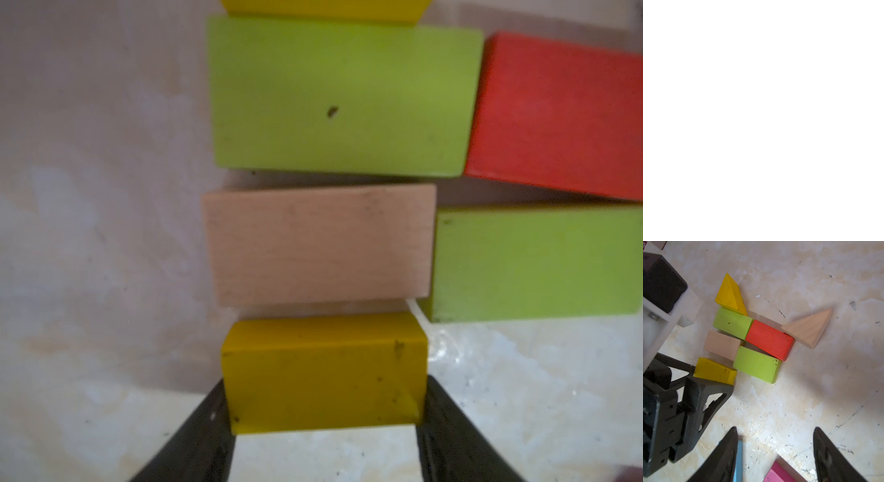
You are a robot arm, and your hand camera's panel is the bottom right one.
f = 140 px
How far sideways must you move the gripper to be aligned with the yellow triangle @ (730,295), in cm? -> Close to 5.8 cm left.
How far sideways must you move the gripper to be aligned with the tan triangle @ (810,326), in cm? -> Close to 3.9 cm right.
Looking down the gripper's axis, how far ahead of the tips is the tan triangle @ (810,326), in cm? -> About 8.1 cm along the axis.
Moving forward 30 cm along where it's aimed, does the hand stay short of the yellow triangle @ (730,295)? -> No.
